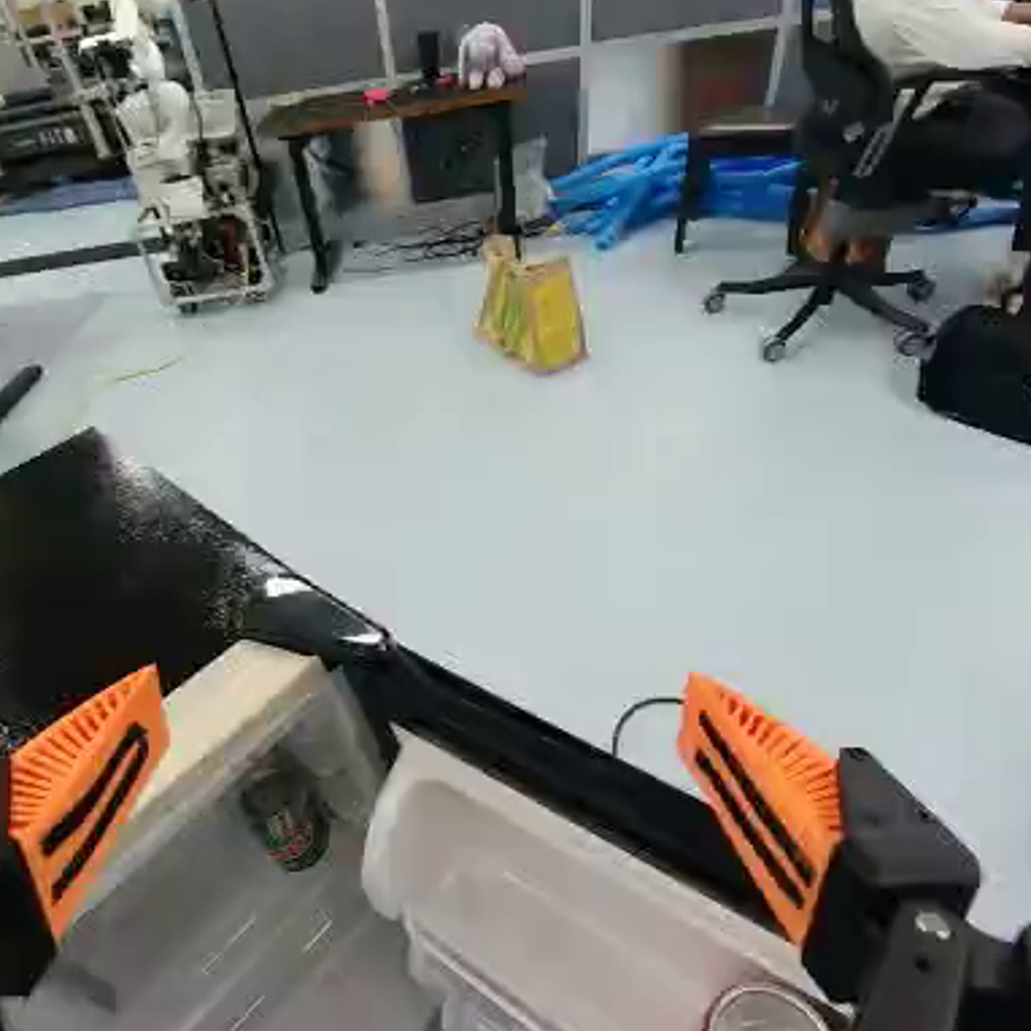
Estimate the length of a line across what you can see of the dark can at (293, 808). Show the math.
True size ≈ 6.6 cm
Edge pixels: (254, 831), (317, 795)
Apparent size = √((317 - 254)² + (831 - 795)²) = 73 px
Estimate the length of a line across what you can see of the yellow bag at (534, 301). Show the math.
True size ≈ 30.9 cm
Edge pixels: (528, 365), (538, 263)
Apparent size = √((538 - 528)² + (365 - 263)²) = 102 px
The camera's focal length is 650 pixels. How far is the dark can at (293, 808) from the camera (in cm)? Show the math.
Depth = focal length × true size / apparent size = 650 × 6.6 / 73 = 58.8 cm
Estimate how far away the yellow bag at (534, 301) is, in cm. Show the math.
Depth = focal length × true size / apparent size = 650 × 30.9 / 102 = 196.9 cm
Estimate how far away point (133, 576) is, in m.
0.448
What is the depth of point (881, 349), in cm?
197.7
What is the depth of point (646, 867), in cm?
29.9
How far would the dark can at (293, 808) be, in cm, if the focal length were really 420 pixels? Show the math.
Depth = focal length × true size / apparent size = 420 × 6.6 / 73 = 38.0 cm
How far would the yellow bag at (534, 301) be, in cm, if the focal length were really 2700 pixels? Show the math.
Depth = focal length × true size / apparent size = 2700 × 30.9 / 102 = 817.9 cm
